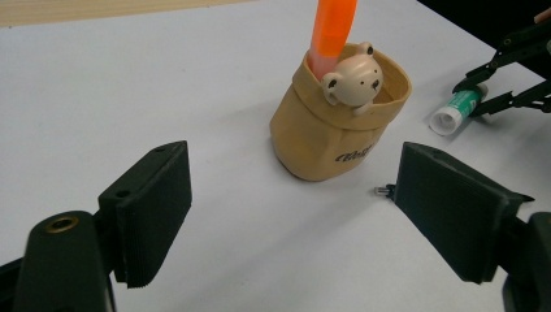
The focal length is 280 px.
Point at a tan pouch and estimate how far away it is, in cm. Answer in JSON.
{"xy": [324, 139], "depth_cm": 18.1}
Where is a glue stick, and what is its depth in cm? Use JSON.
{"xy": [446, 118], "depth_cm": 27.8}
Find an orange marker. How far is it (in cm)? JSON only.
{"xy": [328, 55], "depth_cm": 16.1}
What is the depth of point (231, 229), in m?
0.182
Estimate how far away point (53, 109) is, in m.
0.214
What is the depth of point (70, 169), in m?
0.187
